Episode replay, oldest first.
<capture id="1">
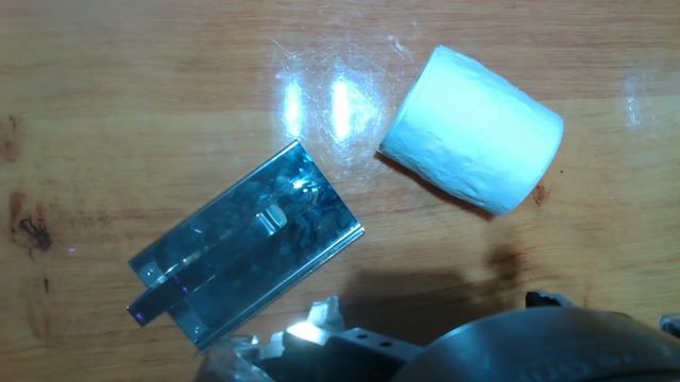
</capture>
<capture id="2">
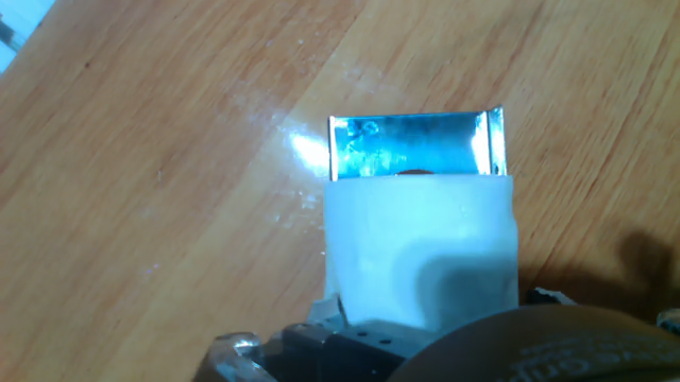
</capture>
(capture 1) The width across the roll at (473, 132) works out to 11cm.
